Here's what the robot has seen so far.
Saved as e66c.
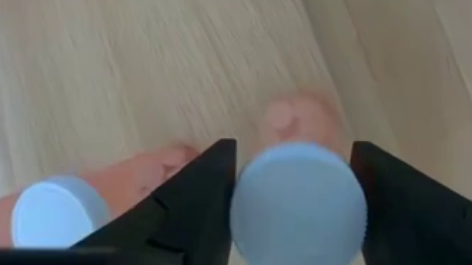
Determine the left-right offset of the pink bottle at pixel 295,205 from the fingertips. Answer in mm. left 2
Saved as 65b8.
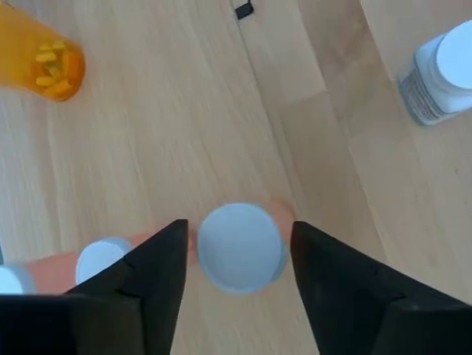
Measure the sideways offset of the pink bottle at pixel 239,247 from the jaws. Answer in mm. left 2
